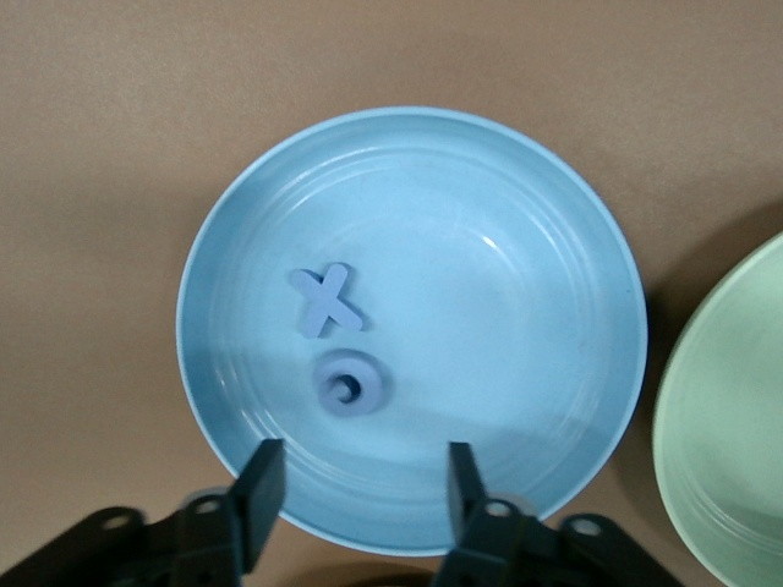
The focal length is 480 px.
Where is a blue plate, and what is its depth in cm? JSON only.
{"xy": [513, 305], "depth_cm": 21.3}
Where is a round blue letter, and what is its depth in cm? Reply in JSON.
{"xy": [352, 385], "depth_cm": 22.3}
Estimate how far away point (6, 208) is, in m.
0.225
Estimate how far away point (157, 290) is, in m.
0.229
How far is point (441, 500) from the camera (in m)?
0.232
